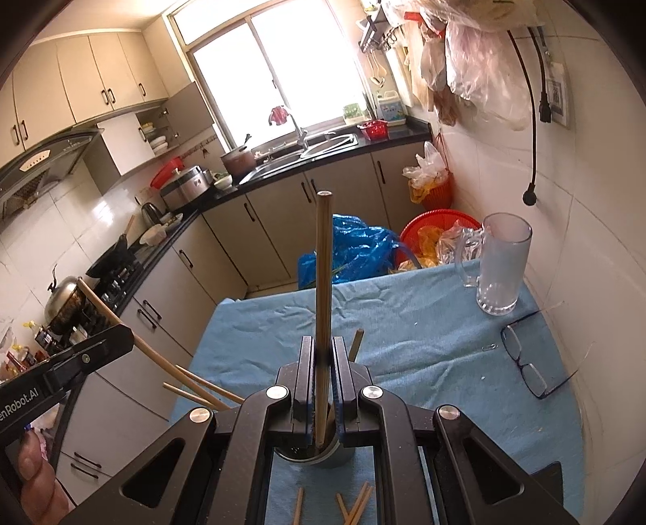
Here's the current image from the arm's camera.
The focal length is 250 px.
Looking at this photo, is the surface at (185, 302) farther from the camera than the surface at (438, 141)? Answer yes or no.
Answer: yes
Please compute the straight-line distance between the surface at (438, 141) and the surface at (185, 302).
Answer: 1513 mm
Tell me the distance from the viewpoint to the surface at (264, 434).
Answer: 60 mm
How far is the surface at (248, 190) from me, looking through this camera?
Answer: 1317 mm
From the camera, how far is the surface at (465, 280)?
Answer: 364 mm
